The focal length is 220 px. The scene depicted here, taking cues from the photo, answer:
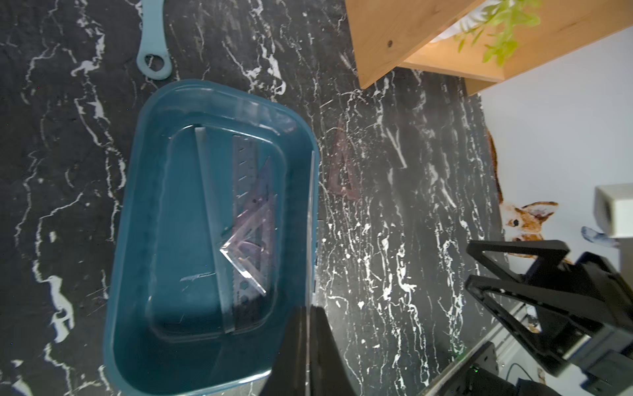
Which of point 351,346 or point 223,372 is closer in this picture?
point 223,372

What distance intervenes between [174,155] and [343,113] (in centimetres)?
24.6

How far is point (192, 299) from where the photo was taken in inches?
9.20

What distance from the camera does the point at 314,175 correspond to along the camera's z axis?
244 millimetres

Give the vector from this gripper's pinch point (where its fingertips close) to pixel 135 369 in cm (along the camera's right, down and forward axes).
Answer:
(-13.3, 7.6, 7.4)

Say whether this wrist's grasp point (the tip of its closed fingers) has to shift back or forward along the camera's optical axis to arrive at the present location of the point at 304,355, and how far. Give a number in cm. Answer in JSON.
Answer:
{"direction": "back", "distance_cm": 3.0}

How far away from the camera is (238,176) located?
10.46 inches

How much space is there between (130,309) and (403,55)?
40.4 cm

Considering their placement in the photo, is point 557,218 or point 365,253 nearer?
point 365,253

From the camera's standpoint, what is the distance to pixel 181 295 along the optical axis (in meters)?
0.229

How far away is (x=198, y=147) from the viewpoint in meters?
0.246

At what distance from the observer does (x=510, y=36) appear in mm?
231

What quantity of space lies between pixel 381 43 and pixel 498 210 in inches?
20.52

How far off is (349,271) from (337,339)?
0.293 ft

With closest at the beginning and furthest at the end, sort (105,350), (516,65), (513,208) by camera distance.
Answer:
1. (105,350)
2. (516,65)
3. (513,208)

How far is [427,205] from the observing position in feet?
1.436

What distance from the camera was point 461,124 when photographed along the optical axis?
52.4 cm

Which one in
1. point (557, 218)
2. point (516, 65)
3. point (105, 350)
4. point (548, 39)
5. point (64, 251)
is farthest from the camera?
point (557, 218)

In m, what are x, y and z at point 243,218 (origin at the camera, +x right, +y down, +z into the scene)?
(-0.078, 0.027, 0.264)

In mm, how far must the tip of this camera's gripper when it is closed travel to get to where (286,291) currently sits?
180

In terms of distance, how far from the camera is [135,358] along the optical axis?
0.586 feet

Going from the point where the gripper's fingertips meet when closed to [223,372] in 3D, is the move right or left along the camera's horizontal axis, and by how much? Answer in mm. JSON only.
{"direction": "left", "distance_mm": 75}

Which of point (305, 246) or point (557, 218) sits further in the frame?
point (557, 218)

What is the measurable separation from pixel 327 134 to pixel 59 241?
0.310 meters

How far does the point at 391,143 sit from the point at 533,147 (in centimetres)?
42.5

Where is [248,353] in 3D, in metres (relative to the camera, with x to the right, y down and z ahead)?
(-0.061, 0.151, 0.222)

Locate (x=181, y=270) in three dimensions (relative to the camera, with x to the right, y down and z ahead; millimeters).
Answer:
(-134, 75, 231)
